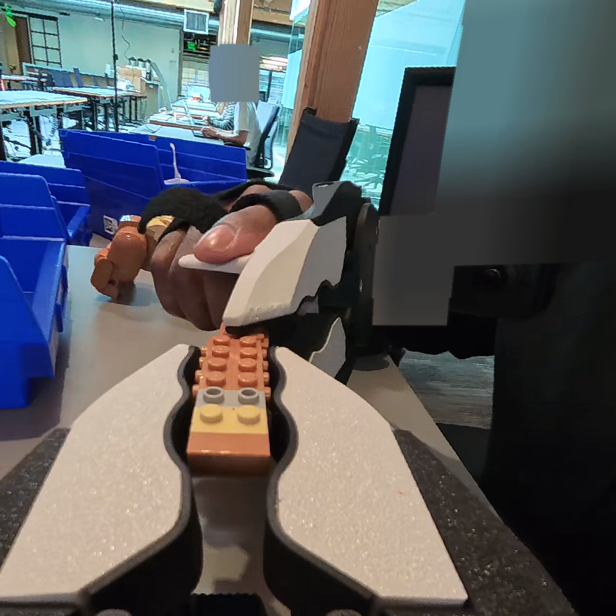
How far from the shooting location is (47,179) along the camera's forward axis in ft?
2.263

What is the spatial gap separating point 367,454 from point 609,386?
182 millimetres

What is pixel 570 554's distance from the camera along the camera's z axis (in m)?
0.225

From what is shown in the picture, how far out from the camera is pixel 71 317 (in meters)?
0.367

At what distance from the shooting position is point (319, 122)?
107.5 cm

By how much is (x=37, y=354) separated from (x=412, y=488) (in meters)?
0.230

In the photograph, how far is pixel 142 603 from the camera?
0.058 metres

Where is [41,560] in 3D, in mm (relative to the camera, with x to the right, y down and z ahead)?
(-40, 37, 54)

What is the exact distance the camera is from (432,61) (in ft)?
13.780

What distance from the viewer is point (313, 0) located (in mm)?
1586

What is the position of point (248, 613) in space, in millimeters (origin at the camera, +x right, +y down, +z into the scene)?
(-24, 127, 161)

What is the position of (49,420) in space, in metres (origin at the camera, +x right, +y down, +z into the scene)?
(-0.159, 0.068, 0.242)

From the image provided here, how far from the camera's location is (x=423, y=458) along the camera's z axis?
87 mm

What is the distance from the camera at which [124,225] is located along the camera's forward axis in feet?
1.330
